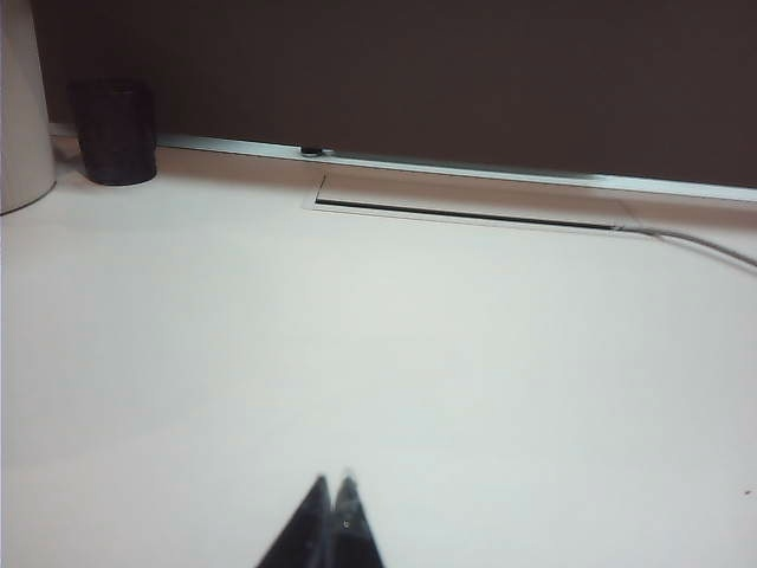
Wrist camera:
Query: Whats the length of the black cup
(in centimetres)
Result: 11.1 cm
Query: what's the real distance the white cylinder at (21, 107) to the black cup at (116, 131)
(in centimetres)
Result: 9.1 cm
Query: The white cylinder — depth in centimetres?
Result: 50.0 cm
